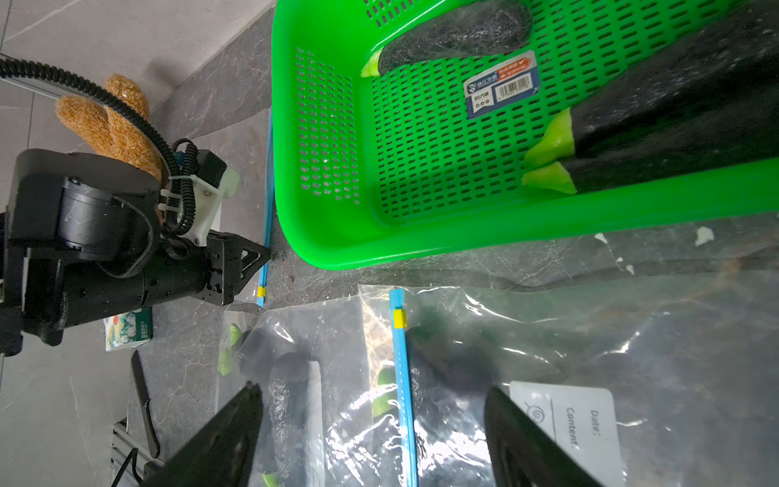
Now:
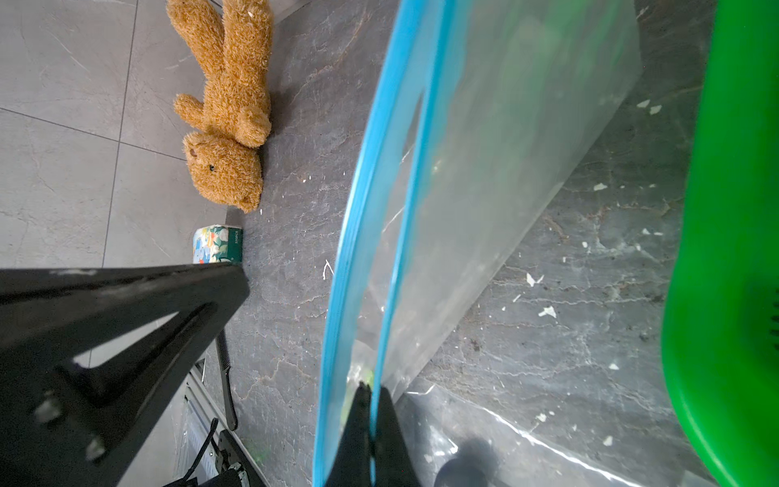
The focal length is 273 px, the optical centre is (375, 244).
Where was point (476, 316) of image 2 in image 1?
[289, 260]
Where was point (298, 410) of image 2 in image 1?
[203, 398]
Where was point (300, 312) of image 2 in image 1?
[196, 316]
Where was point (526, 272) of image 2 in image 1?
hidden
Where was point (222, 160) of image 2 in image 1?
hidden
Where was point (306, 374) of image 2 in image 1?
[205, 363]
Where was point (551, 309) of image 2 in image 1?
hidden
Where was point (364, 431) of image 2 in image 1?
on the gripper
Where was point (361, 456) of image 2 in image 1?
on the gripper
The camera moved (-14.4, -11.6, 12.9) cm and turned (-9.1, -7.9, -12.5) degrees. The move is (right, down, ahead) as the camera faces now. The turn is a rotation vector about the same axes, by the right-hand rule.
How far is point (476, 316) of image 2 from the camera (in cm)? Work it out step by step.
Match in image 1: (289, 260)
Lens distortion: small
Corrected for the turn = (289, 260) rotated by (9.1, 7.9, 12.5) degrees = (331, 202)
Disparity in x = 331 - 476 = -145 px
Pixels from centre = 331 - 375 = -44 px
Depth = (focal length * move right - pixels from centre * move ahead) / disparity = (273 * (-14.4) - (-44) * 12.9) / (-145) = (-3931.2 - (-567.6)) / (-145) = -3363.6 / (-145) = 23.2 cm
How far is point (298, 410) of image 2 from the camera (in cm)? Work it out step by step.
Match in image 1: (203, 398)
Lens distortion: small, but non-square pixels can throw off triangulation
Depth ~ 38.0 cm
